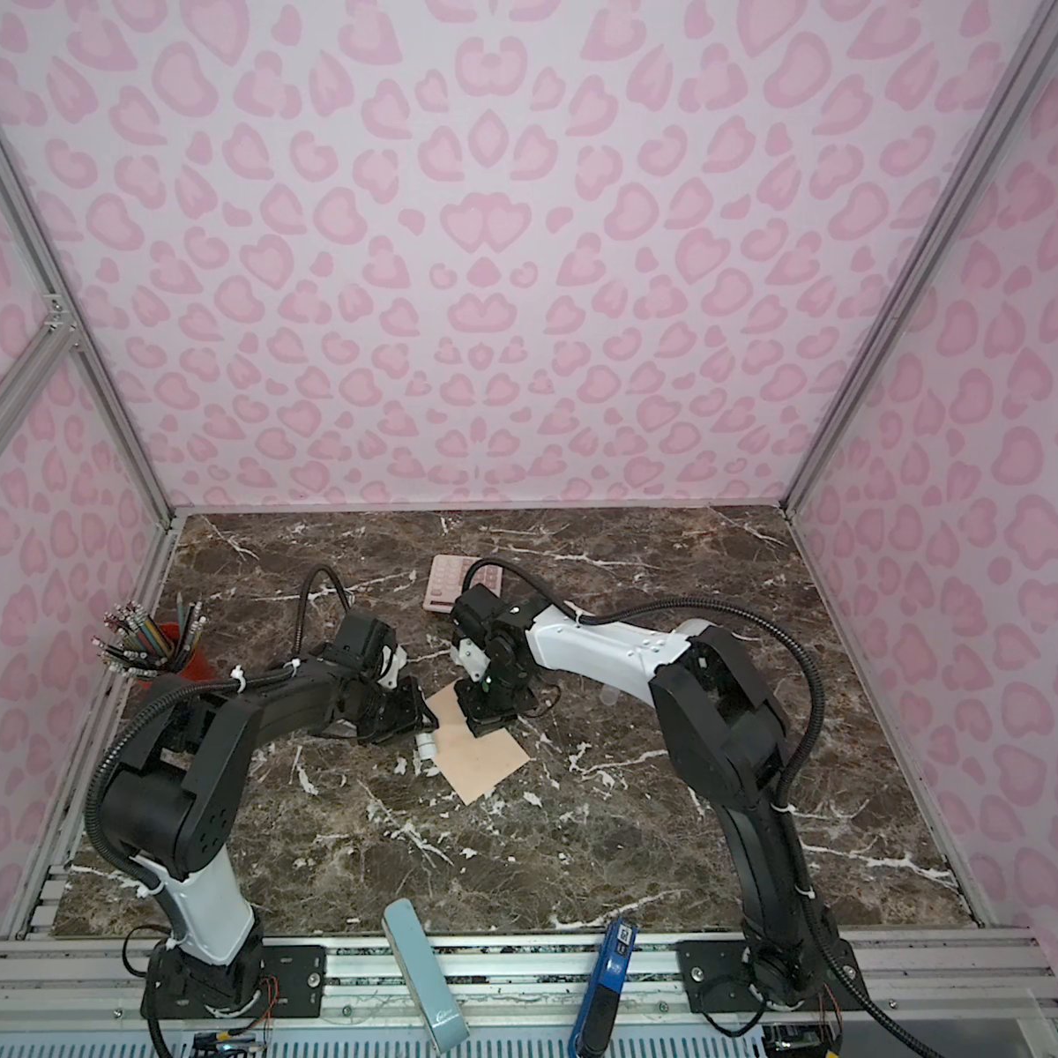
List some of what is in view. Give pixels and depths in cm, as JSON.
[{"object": "blue utility knife", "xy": [600, 997], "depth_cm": 73.8}, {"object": "aluminium base rail", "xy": [972, 991], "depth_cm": 74.5}, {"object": "coloured pencils bundle", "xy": [130, 642], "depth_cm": 85.7}]
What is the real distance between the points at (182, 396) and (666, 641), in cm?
86.8
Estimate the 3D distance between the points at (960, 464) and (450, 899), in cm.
87.8
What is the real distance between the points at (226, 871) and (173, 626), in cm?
41.7
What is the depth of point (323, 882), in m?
0.821
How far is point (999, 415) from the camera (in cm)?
82.2
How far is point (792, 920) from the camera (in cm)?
62.4
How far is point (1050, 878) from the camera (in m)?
0.762
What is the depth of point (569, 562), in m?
1.153
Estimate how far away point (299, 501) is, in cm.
126.5
